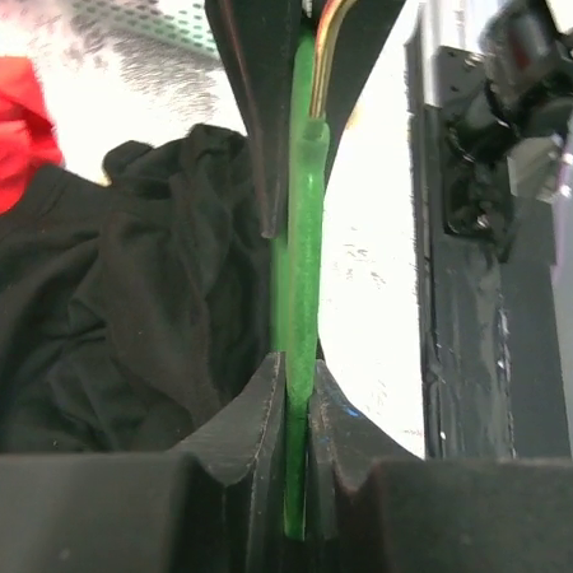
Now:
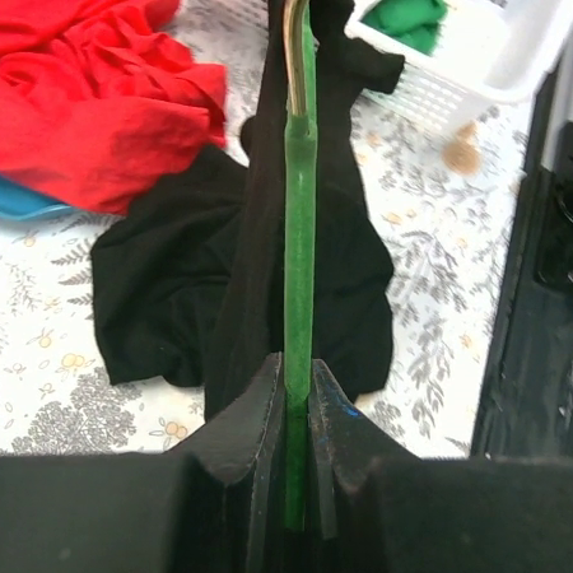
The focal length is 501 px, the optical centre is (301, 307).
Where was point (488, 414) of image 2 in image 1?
[432, 389]
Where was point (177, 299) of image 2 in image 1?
[56, 376]
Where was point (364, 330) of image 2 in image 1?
hidden
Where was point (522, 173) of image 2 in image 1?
[410, 115]
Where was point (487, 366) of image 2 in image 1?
[420, 338]
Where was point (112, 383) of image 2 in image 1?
hidden
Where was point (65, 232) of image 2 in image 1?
out of view
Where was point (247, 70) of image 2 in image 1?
[62, 51]
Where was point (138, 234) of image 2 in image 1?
out of view
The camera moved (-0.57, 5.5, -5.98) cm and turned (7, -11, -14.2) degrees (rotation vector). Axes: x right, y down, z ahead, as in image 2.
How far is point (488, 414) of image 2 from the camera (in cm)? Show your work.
Same point in image 1: (432, 389)
Lens distortion: small
Without the rotation = (432, 389) rotated by (-7, 11, 14.2) degrees = (512, 507)
Parallax in y = 507 - 414 = 93 px
Pixels from centre = 507 - 307 = 200 px
Depth = (focal length × move down - pixels from centre × move ahead) / parallax = (501 × 5.5 - 200 × (-5.98)) / 93 = (2755.5 - (-1196)) / 93 = 3951.5 / 93 = 42.5 cm
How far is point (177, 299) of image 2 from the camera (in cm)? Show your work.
Same point in image 1: (56, 376)
Lens distortion: small
Without the rotation = (56, 376) rotated by (-7, 11, 14.2) degrees = (147, 384)
Parallax in y = 384 - 299 = 85 px
Pixels from centre = 384 - 307 = 77 px
Depth = (focal length × move down - pixels from centre × move ahead) / parallax = (501 × 5.5 - 77 × (-5.98)) / 85 = (2755.5 - (-460.46)) / 85 = 3215.96 / 85 = 37.8 cm
